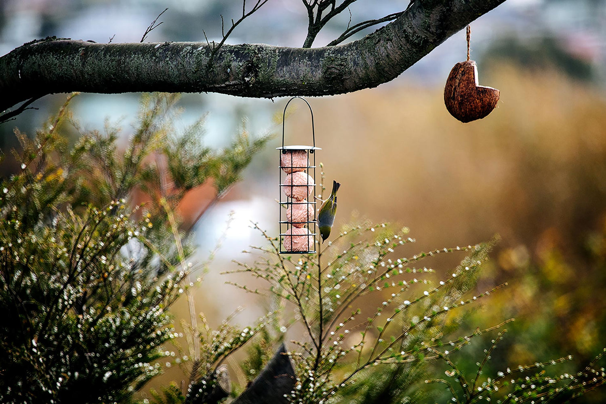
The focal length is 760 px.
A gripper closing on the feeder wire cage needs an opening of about 0.07m.
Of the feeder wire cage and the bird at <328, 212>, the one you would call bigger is the feeder wire cage.
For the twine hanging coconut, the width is 0.09m.
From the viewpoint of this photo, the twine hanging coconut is 1.21m away.
